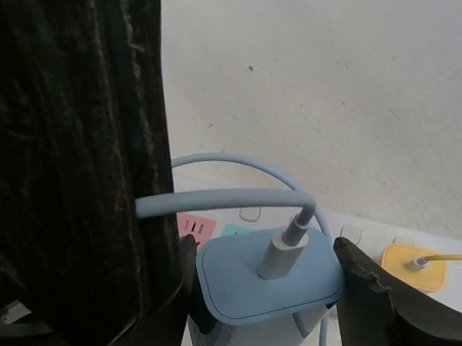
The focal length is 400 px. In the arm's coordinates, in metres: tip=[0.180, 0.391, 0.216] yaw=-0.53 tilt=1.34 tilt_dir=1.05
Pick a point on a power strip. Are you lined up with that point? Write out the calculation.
Power strip: pixel (373, 236)
Going straight down, the gripper lands at: (279, 327)
Gap right in the image ~ 0.075 m
Gap up in the image ~ 0.066 m
Image right, in the arm's axes = (cos(yaw), sin(yaw)) = (cos(-0.53), sin(-0.53)) = (0.863, -0.506)
Image up, in the arm's axes = (-sin(yaw), cos(yaw)) = (0.506, 0.863)
Move = gap right * image right + gap up * image up = 0.075 * (0.863, -0.506) + 0.066 * (0.506, 0.863) = (0.098, 0.019) m
Target = tip + move = (0.180, 0.391) + (0.098, 0.019) = (0.278, 0.410) m
Length of the move = sqrt(0.098**2 + 0.019**2) = 0.100 m
Lined up (within 0.02 m)? 0.100 >= 0.02, so no
